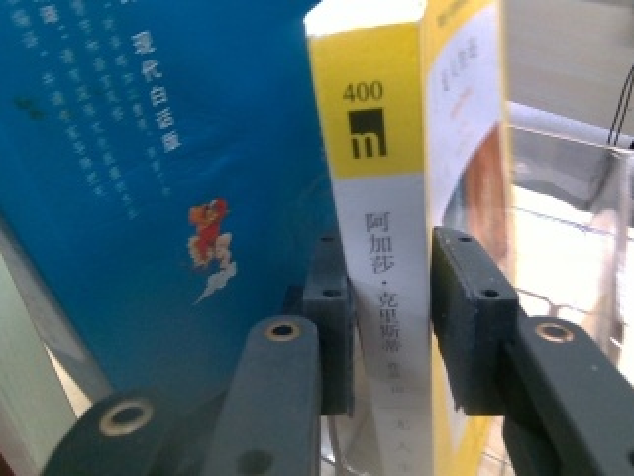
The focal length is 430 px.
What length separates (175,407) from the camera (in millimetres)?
62

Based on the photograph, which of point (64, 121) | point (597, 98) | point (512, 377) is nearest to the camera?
point (512, 377)

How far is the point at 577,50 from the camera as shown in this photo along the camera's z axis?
115.1cm

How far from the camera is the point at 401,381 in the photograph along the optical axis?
3.67 inches

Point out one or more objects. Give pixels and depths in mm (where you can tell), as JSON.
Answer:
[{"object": "acrylic wall", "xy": [627, 246]}, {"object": "blue cover", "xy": [131, 179], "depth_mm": 126}]

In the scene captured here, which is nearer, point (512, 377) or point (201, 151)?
point (512, 377)

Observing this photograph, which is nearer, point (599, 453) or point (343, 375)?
point (599, 453)

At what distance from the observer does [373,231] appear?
3.00 inches

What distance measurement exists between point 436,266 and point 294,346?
0.037 m

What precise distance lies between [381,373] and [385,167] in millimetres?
47

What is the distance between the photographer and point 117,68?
0.376 feet

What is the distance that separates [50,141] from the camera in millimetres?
109

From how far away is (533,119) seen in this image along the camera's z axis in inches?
52.18

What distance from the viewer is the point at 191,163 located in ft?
0.448

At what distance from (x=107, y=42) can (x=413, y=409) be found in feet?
0.380

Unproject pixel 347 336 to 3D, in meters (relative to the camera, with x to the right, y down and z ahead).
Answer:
(0.006, 0.018, 0.078)

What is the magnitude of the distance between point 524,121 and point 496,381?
148.0 centimetres

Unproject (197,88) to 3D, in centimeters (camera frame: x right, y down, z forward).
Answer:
(-3.5, -4.4, 13.0)
